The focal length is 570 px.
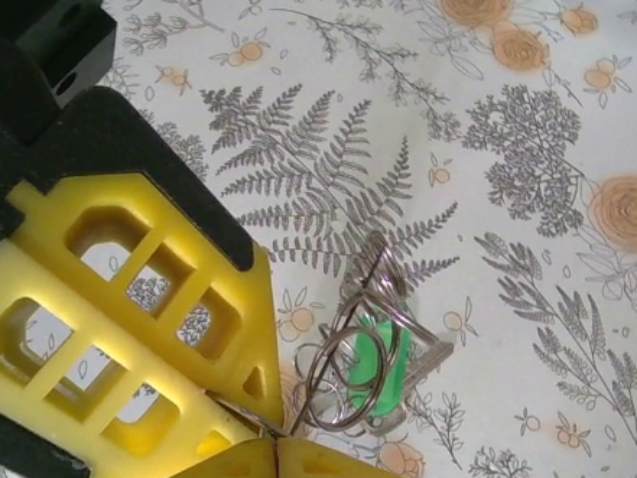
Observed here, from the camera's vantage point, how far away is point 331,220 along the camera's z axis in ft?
0.900

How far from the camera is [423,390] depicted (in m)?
0.243

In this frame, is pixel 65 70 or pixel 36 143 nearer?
pixel 36 143

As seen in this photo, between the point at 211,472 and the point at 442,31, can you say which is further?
the point at 442,31

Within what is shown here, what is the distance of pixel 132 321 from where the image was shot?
3.42 inches

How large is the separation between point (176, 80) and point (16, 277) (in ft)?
0.830

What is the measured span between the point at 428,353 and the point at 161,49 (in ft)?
0.716

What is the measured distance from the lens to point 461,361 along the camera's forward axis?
249 millimetres

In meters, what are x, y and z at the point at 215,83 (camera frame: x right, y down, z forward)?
(-0.056, -0.085, 0.306)

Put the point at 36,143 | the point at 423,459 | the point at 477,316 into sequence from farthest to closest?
the point at 477,316 > the point at 423,459 > the point at 36,143

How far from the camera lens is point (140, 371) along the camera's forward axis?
0.088 meters

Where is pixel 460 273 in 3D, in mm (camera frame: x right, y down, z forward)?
(64, 16, 265)

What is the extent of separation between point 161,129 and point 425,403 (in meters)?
0.189

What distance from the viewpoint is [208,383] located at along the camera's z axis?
0.095 m

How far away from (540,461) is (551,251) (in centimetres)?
9.3

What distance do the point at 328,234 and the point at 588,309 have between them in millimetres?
120

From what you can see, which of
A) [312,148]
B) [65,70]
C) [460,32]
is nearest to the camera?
[65,70]

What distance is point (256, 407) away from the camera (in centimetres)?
10.2

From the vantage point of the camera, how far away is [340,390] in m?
0.243

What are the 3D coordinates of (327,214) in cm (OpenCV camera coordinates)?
(0.4, -1.2, 27.6)

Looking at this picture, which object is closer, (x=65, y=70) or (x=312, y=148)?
(x=65, y=70)

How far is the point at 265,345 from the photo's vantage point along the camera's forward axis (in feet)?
0.341

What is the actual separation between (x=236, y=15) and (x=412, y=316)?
7.85 inches
